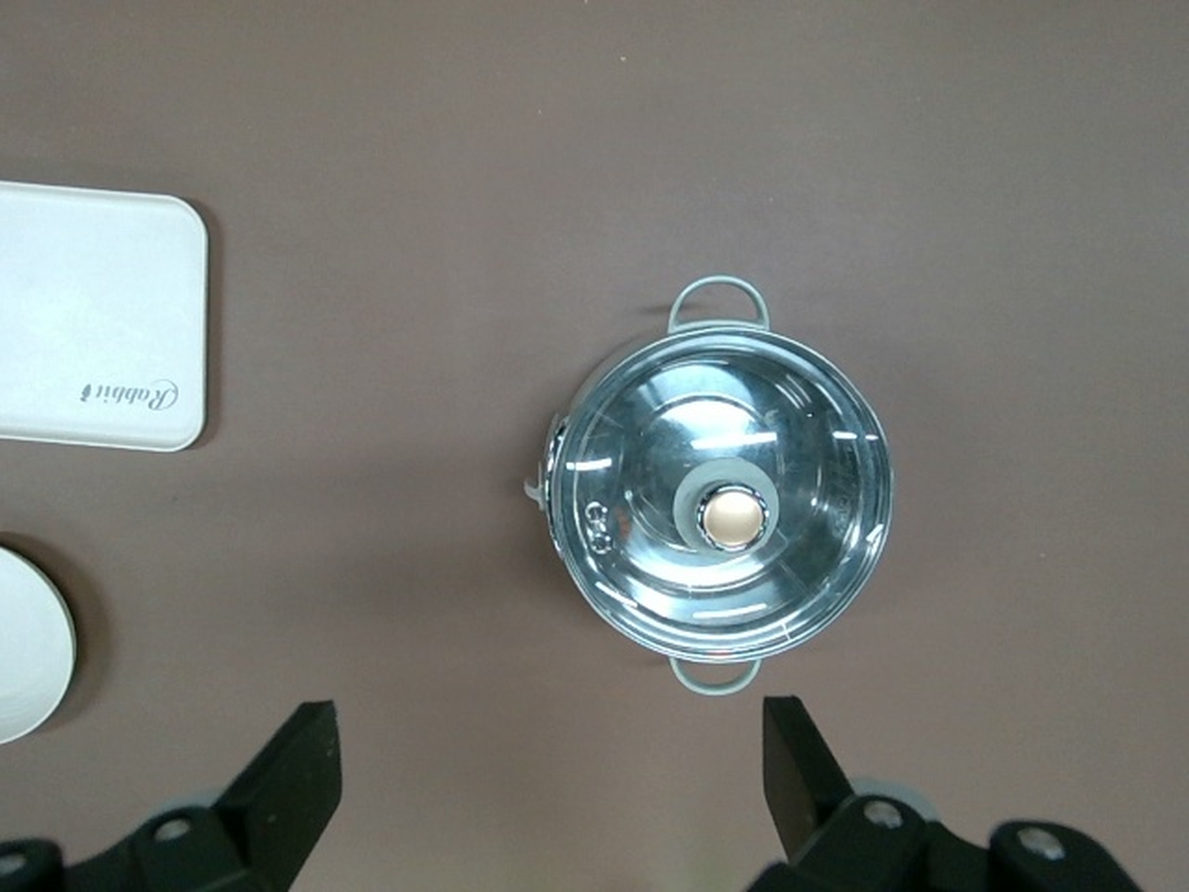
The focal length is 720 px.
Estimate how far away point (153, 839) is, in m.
0.101
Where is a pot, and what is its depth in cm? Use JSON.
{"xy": [712, 487], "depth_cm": 46.4}
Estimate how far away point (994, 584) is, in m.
0.644
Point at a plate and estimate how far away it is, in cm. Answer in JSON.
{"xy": [34, 617], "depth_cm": 64.8}
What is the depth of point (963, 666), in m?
0.655
